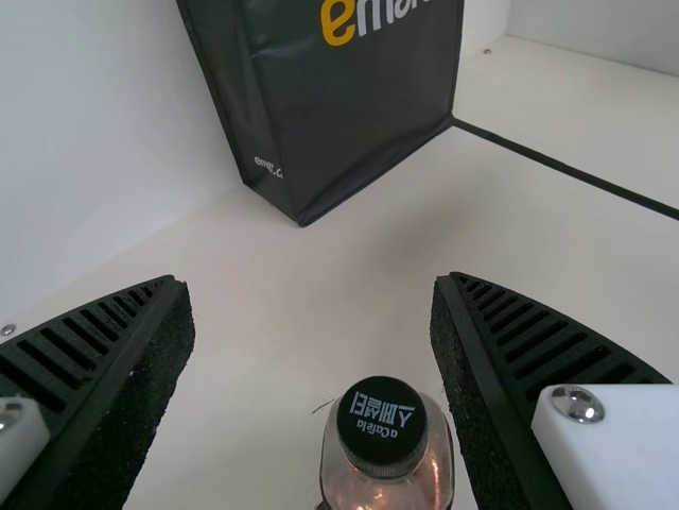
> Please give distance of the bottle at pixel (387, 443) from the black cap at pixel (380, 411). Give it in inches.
Around 0.5 in.
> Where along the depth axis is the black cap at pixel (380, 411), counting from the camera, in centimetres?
Around 17.2 cm.
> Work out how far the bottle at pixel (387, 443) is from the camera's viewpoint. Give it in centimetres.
Around 16.4 cm.
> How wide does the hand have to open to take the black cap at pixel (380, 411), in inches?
Around 1.4 in.
